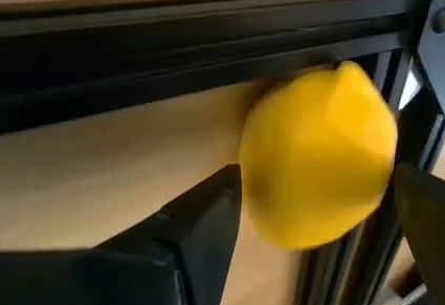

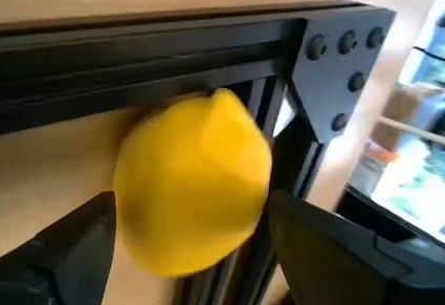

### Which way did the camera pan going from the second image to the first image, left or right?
left

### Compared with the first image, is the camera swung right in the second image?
yes

